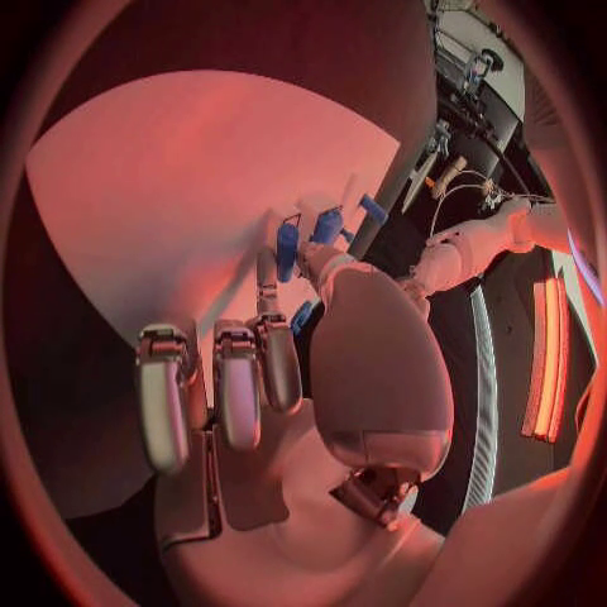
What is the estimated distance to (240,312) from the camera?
163 millimetres

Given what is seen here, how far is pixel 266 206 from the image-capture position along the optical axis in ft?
0.35

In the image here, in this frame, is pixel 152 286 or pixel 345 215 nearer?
pixel 152 286

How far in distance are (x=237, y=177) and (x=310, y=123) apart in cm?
5.7

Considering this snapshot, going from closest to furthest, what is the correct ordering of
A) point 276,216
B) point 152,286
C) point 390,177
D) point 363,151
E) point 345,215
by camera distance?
point 152,286
point 276,216
point 363,151
point 345,215
point 390,177

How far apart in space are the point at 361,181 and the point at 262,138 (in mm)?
171

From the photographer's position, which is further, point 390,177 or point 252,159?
point 390,177

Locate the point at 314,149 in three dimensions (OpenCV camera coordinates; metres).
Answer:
(0.010, -0.089, 0.104)

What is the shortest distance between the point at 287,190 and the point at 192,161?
71 millimetres

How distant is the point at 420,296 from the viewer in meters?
0.34

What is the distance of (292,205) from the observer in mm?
121

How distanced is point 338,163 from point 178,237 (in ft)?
0.46

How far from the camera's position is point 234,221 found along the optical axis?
3.68 inches

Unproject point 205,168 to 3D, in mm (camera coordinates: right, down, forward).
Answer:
(-43, -48, 61)

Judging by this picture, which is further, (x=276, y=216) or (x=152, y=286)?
(x=276, y=216)

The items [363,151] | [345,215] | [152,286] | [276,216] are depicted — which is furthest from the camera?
[345,215]

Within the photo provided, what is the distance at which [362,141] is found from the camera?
0.455 ft

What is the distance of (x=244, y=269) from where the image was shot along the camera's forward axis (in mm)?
130

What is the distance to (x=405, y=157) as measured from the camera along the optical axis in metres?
0.31

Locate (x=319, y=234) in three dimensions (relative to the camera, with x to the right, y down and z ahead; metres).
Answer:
(0.016, -0.046, 0.138)

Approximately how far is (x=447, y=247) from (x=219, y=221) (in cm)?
45.7

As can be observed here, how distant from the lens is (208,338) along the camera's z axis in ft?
0.46

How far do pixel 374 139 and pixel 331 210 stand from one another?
0.11m
